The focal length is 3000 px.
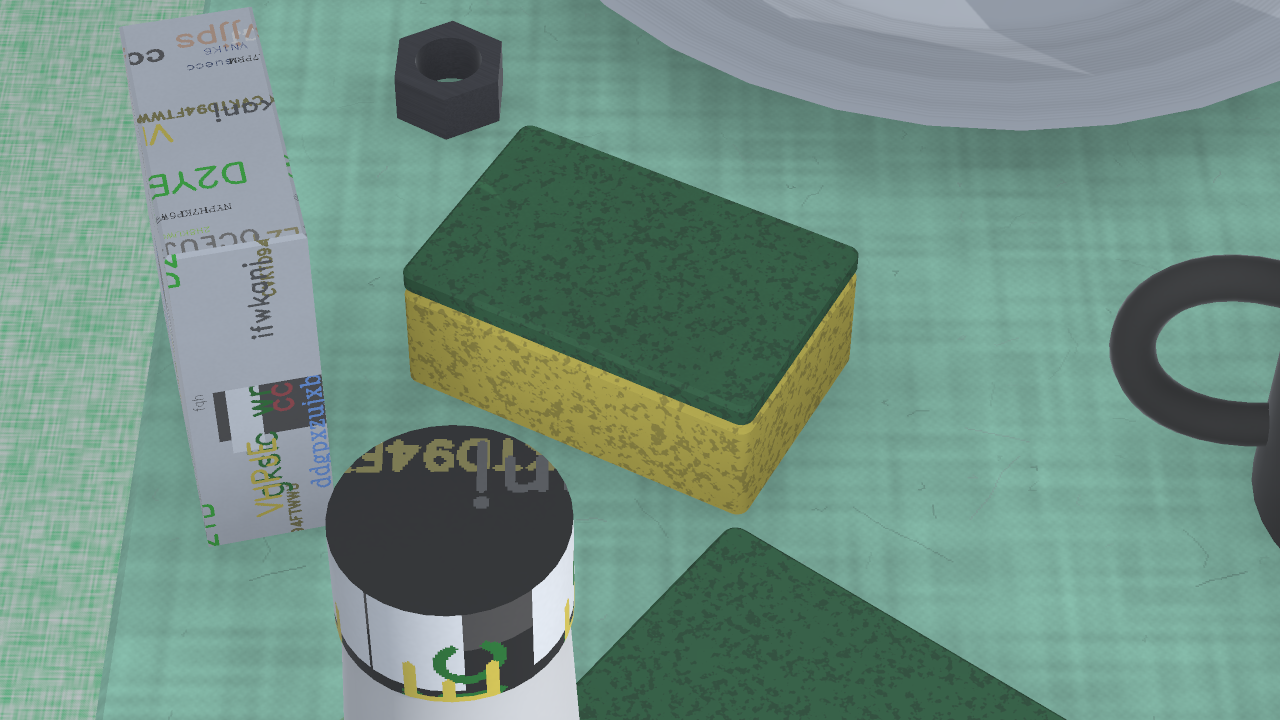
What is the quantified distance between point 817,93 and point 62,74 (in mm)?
1274

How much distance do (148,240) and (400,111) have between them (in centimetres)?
110.5

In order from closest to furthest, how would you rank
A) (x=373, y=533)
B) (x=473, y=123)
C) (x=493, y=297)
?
(x=373, y=533)
(x=493, y=297)
(x=473, y=123)

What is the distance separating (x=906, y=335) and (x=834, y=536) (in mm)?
64

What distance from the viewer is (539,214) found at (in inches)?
26.54

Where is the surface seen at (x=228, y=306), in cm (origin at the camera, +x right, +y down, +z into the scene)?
(-8.3, -1.1, 60.2)

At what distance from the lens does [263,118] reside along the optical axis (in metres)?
0.616

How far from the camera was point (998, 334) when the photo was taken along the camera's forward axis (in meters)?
0.701

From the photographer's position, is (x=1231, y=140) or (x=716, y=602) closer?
(x=716, y=602)

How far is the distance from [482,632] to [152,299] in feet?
4.800

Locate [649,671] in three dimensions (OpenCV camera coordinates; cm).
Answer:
(0.2, 6.2, 59.4)

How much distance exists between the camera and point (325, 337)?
0.698 metres

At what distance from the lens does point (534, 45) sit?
0.768 meters

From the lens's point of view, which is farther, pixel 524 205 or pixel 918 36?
pixel 918 36

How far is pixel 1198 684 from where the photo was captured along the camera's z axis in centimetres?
63.2

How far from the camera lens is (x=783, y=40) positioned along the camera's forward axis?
2.462 ft

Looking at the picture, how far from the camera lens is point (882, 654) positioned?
59.7 cm
